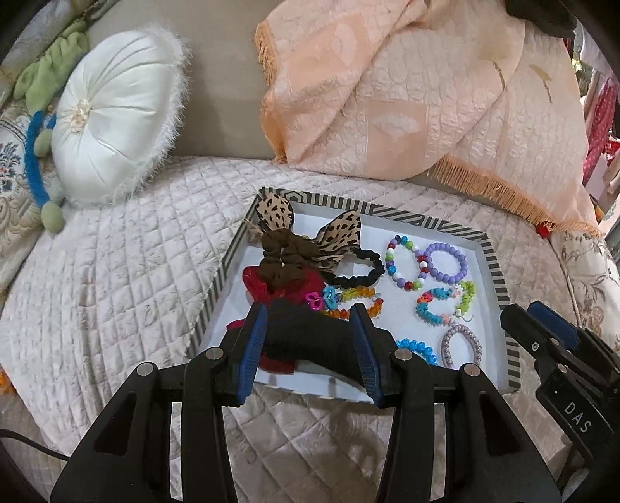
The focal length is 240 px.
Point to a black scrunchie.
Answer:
(310, 337)

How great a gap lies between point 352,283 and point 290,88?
0.286 meters

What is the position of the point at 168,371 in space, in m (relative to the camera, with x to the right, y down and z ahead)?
(-0.051, 0.044, 0.070)

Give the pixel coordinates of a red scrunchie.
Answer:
(255,284)

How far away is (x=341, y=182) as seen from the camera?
1.265 feet

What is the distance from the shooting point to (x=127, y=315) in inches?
8.46

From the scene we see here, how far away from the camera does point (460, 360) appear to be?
19.9 cm

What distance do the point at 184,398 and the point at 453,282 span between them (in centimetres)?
29.9

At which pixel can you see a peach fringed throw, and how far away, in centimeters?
(407, 97), 28.7 centimeters

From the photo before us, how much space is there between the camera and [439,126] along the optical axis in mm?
289

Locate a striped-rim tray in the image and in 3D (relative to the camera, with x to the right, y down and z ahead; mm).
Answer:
(491, 267), at (249, 19, 252)

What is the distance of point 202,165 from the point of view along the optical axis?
0.421 metres

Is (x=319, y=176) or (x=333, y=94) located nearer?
(x=333, y=94)

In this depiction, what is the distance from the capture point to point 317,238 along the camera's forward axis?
0.259 m

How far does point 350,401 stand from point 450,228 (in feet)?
0.844

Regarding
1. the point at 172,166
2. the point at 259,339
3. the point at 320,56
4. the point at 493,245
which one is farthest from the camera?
the point at 172,166

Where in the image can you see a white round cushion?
(113, 116)

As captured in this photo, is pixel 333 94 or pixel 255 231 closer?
pixel 255 231

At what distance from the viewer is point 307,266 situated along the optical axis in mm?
234

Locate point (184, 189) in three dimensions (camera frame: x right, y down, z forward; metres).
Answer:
(-0.208, -0.110, 0.359)

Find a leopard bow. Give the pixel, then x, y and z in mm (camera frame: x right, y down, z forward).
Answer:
(338, 236), at (34, -19, 255)

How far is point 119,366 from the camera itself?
0.175m

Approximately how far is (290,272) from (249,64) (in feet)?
1.243
